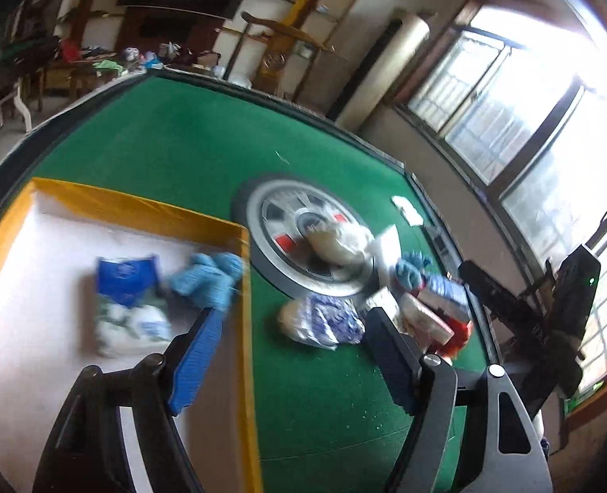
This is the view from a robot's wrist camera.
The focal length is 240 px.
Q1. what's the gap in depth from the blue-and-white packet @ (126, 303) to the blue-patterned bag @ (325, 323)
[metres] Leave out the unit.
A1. 0.079

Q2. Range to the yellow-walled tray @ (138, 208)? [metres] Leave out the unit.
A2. 0.174

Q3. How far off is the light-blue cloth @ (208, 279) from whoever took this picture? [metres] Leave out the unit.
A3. 0.159

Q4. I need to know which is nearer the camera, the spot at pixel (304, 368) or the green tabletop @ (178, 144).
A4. spot at pixel (304, 368)

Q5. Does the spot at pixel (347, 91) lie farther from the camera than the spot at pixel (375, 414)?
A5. yes

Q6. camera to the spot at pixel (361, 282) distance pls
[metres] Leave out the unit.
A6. 0.301

